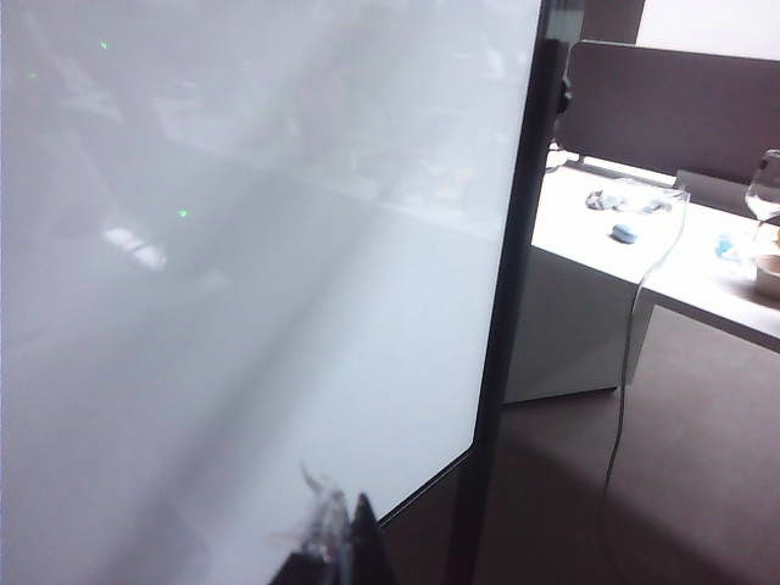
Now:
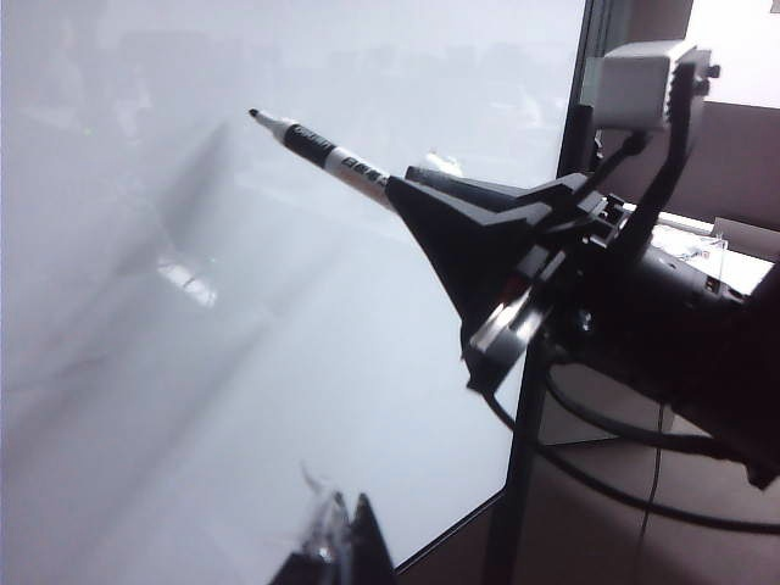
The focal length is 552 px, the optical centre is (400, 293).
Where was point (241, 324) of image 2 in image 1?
[194, 289]
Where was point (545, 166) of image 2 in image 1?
[508, 121]
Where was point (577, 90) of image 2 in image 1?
[542, 37]
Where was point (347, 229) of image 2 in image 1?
[304, 187]
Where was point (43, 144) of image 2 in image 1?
out of view
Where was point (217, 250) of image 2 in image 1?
[162, 210]
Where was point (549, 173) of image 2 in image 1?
[513, 127]
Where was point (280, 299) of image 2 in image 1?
[235, 262]
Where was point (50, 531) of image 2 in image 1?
out of view
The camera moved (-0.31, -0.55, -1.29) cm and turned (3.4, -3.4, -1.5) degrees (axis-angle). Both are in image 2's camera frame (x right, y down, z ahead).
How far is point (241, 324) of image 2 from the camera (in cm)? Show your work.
Same point in image 1: (194, 289)
Lens distortion: small
With the camera's turn undone = (194, 289) rotated by (-3.4, 3.4, 1.5) degrees = (230, 317)
Disparity in x = 230 - 241 = -11 px
Pixels from centre = 230 - 400 = -170 px
Depth = (focal length * move right - pixels from centre * move ahead) / disparity = (552 * (-0.31) - (-170) * (-1.29)) / (-11) = (-171.12 - 219.3) / (-11) = -390.42 / (-11) = 35.5 cm
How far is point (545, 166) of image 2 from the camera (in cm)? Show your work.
Same point in image 1: (508, 121)
Lens distortion: small
With the camera's turn undone = (508, 121) rotated by (-3.4, 3.4, 1.5) degrees = (544, 158)
Disparity in y = 158 - 166 = -8 px, too small to triangulate
Depth ~ 54.5 cm
